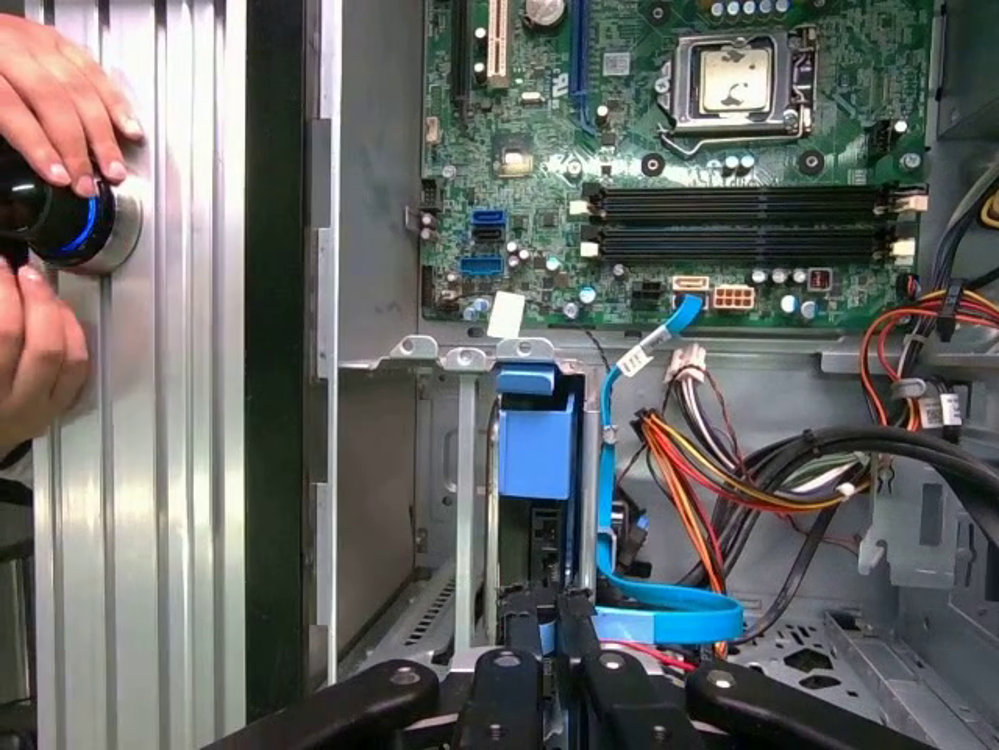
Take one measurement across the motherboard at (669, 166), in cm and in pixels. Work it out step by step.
Actual size ≈ 24.8 cm
Endpoints: (423, 166), (924, 166)
Apparent size = 924 − 423 = 501 px
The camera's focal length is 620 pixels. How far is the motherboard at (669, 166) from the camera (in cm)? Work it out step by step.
Distance from the camera = focal length × actual size / apparent size = 620 × 24.8 / 501 = 30.7 cm
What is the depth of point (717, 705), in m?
0.104
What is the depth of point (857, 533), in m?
0.318
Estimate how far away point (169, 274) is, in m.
0.387
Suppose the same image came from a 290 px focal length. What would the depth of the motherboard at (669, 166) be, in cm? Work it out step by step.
Distance from the camera = focal length × actual size / apparent size = 290 × 24.8 / 501 = 14.4 cm
